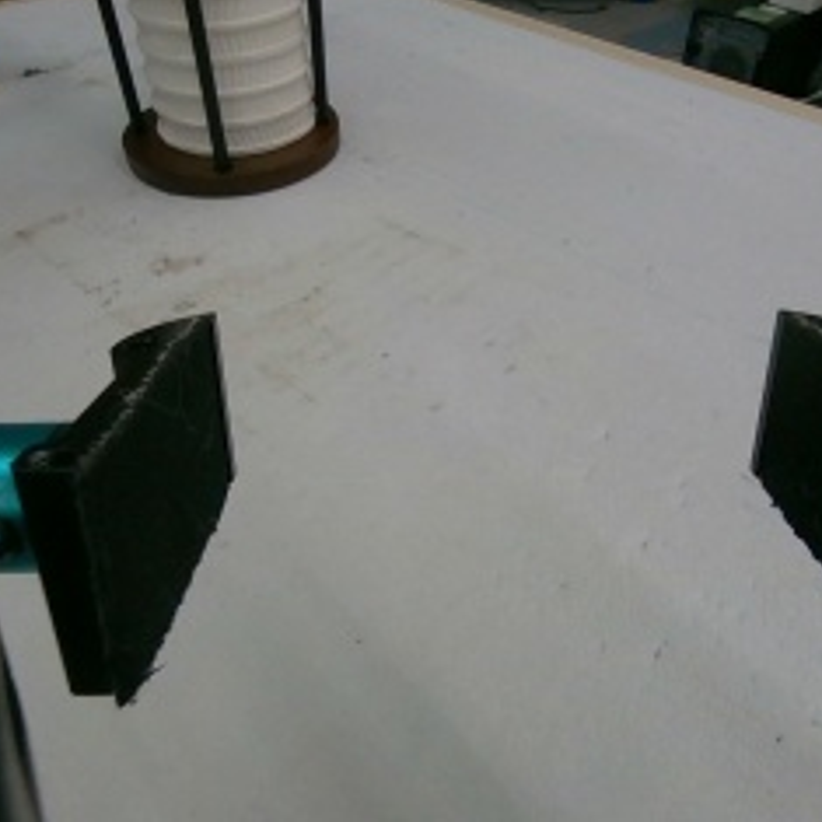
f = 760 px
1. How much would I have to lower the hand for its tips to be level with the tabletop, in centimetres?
9.3
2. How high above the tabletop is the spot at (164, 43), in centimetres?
6.1
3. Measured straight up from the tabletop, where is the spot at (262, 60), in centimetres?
5.2
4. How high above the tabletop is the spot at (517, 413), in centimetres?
0.0
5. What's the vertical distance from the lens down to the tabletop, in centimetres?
17.5
